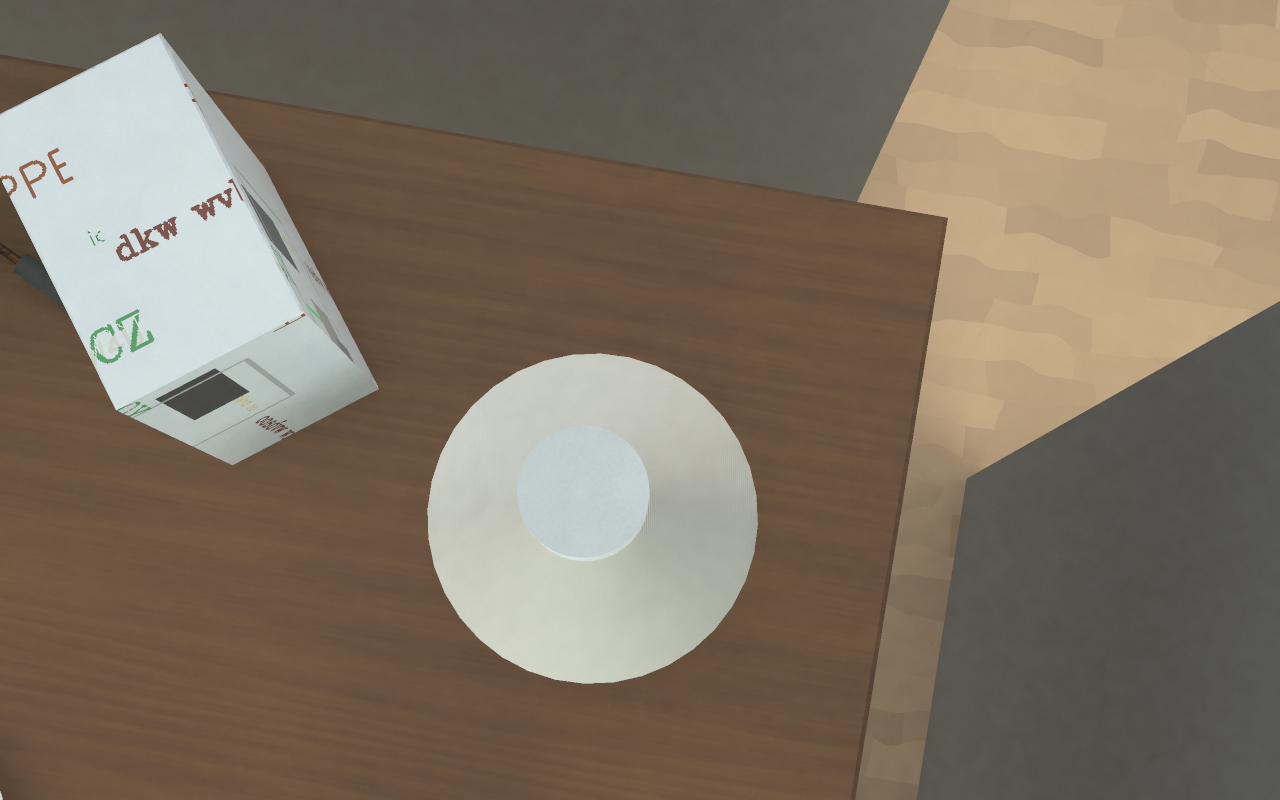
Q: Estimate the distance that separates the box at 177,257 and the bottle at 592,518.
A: 21.3 centimetres.
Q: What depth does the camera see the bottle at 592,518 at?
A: 43.8 centimetres.
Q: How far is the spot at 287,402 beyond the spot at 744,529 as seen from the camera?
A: 18.7 centimetres.
